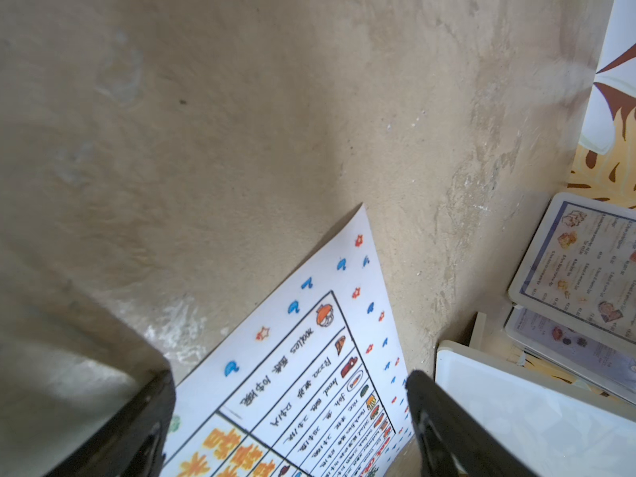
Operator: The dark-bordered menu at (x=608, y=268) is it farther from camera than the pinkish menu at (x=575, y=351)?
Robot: no
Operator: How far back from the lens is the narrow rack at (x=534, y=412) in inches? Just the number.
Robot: 9.8
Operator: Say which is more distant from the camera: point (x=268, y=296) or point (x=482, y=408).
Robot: point (x=482, y=408)
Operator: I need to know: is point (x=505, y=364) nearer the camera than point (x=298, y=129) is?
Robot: no
